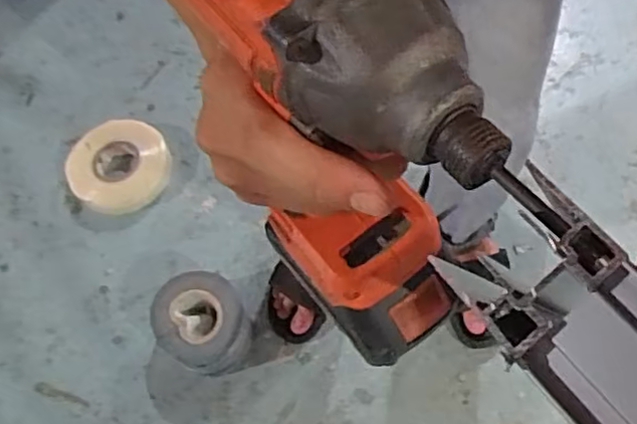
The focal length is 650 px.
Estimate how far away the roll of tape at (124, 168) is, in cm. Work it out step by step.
Endpoints: (62, 169), (172, 168)
Actual span ~ 21.2 cm
Apparent span = sqrt((172 - 62)**2 + (169 - 168)**2) = 110 px
Depth = focal length * actual span / apparent span = 650 * 21.2 / 110 = 125.3 cm
